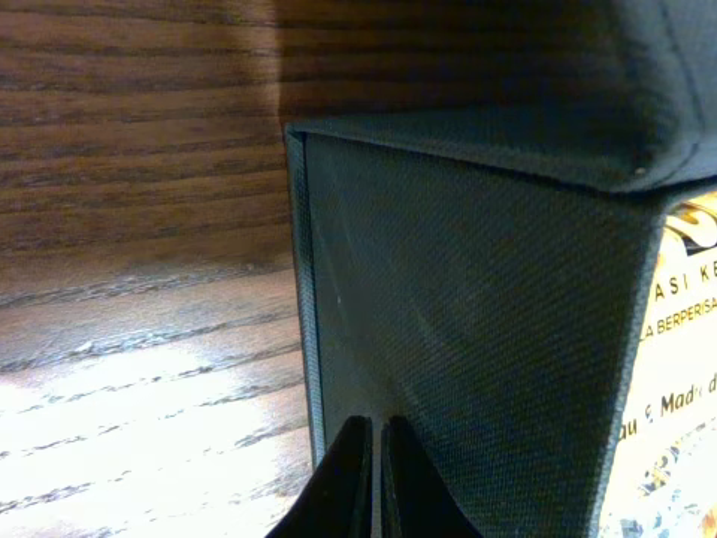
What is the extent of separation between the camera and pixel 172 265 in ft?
0.338

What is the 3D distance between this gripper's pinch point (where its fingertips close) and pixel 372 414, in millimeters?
8

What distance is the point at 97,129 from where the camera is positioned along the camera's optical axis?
0.089 meters

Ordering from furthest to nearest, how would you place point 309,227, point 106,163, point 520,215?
point 309,227, point 106,163, point 520,215

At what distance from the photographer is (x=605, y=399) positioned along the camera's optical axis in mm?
54

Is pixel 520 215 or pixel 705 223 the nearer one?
pixel 520 215

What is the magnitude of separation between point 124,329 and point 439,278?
0.222 ft

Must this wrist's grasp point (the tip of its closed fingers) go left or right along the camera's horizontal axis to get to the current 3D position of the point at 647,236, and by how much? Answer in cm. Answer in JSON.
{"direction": "right", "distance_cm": 2.7}

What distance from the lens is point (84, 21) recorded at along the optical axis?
0.271ft

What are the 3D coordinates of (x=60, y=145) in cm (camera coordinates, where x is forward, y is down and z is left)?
(8.7, -2.2, 5.3)

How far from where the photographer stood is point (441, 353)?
7.9 centimetres

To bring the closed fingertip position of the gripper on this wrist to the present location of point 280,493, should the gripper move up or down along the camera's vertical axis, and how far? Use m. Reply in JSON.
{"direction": "down", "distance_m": 0.030}

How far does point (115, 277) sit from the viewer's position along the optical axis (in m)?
0.098

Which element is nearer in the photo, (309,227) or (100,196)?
(100,196)

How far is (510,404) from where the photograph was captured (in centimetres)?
6.7

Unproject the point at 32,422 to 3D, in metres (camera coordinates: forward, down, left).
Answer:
(0.099, 0.031, 0.066)

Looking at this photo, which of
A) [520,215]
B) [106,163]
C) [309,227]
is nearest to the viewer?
[520,215]

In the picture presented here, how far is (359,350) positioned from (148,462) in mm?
57

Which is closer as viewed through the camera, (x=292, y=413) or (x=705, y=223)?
(x=705, y=223)

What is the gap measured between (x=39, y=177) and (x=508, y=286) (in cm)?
8.1

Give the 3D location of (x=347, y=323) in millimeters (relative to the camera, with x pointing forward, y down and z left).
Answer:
(109, 12, 2)

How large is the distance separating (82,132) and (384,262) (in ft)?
0.193

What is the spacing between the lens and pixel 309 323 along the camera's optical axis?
0.124 metres

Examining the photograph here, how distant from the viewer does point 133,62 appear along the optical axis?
8.8 cm

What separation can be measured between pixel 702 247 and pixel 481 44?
73mm

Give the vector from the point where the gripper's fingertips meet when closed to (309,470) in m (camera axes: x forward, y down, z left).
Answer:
(0.044, 0.024, 0.016)

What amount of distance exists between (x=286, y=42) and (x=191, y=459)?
9.9cm
